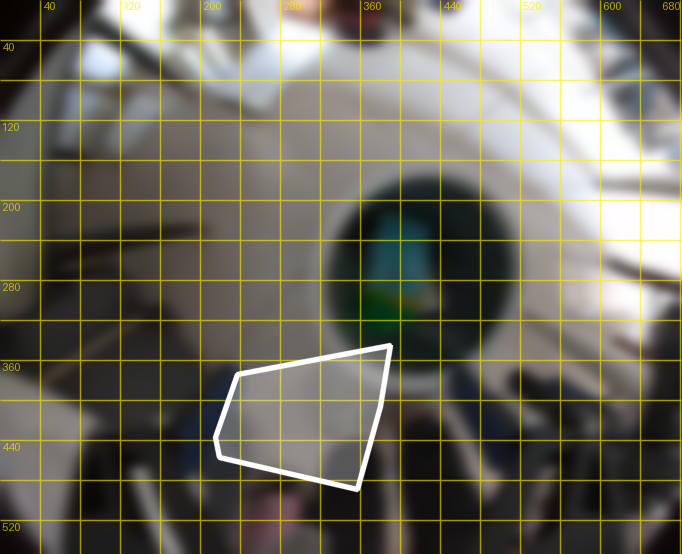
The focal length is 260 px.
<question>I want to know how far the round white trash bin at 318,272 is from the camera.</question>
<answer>0.248 m</answer>
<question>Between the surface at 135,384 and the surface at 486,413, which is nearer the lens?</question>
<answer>the surface at 486,413</answer>
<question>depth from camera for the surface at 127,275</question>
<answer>0.411 m</answer>
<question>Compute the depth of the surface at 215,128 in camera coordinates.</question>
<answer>0.407 m</answer>
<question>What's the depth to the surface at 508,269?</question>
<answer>0.255 m</answer>
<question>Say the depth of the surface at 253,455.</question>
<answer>0.470 m</answer>
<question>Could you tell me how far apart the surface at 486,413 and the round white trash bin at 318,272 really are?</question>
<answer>0.198 m</answer>
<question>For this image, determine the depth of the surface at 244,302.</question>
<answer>0.500 m</answer>
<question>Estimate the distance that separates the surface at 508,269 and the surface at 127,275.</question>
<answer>0.664 m</answer>
